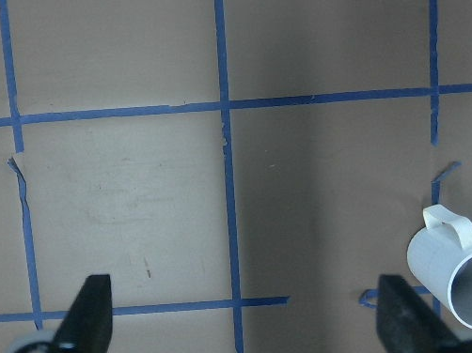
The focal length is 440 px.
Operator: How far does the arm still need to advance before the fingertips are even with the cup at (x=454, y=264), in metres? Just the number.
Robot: 0.260
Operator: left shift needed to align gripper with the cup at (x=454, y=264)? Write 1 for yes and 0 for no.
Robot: 0
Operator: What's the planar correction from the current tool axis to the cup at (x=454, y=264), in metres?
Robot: right 0.229 / down 0.105
